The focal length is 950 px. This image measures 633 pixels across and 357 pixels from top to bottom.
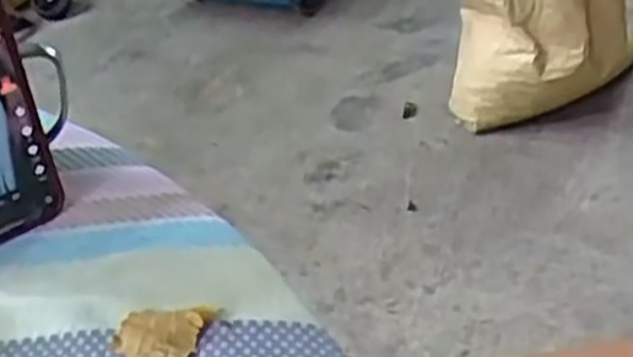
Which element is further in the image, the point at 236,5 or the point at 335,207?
the point at 236,5

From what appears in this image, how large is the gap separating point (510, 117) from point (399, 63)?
33.4 centimetres

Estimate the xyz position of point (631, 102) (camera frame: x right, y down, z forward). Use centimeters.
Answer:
(66.7, -16.2, 205.2)

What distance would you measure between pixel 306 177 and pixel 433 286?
16.24 inches

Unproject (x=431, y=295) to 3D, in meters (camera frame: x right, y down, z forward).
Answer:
(0.191, 0.195, 1.606)

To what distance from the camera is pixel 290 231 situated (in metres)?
1.749

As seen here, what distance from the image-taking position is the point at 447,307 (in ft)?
5.205

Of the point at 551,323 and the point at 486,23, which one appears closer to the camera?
the point at 551,323

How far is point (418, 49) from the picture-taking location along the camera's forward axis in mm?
2244

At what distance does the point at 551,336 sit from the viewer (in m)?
1.508

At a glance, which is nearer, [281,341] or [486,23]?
[281,341]

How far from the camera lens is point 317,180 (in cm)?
190.9

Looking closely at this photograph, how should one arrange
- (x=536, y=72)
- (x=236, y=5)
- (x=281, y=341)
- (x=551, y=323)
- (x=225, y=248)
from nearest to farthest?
(x=281, y=341), (x=225, y=248), (x=551, y=323), (x=536, y=72), (x=236, y=5)

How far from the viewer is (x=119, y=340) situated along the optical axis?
436mm

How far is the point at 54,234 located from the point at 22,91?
3.16 inches

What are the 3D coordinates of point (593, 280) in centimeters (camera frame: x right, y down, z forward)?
(46.1, 16.9, 161.9)

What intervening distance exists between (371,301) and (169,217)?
113.4cm

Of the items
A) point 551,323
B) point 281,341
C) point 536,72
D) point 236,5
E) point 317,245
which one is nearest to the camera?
point 281,341

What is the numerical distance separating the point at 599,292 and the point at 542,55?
0.503 m

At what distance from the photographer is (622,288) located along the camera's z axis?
5.237ft

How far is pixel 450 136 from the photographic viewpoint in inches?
77.39

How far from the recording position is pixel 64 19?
266.0 cm

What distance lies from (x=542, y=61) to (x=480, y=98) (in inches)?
6.31
